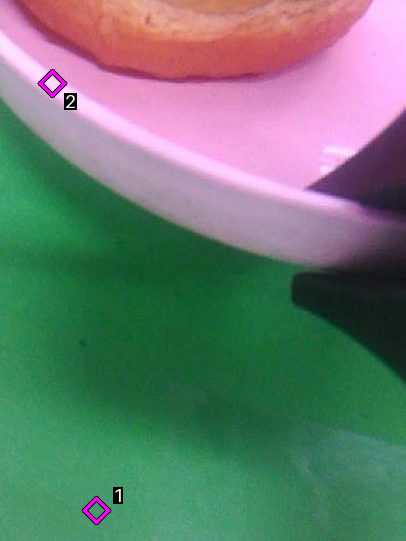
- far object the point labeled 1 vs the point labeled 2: the point labeled 1
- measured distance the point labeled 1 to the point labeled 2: 3in
